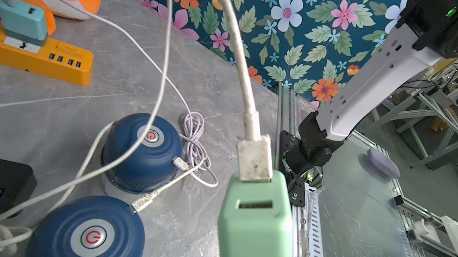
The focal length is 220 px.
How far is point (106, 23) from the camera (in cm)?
42.6
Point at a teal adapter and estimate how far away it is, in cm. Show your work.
Location: (23, 18)
Endpoints: (16, 38), (29, 4)
Span in pixels = sqrt((29 - 16)^2 + (38 - 4)^2) = 36 px
True span: about 4.8 cm
Distance from the camera = focal length * true span / span in pixels = 220 * 4.8 / 36 = 29.3 cm
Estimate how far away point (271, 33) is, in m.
0.64
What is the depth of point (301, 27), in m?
0.62
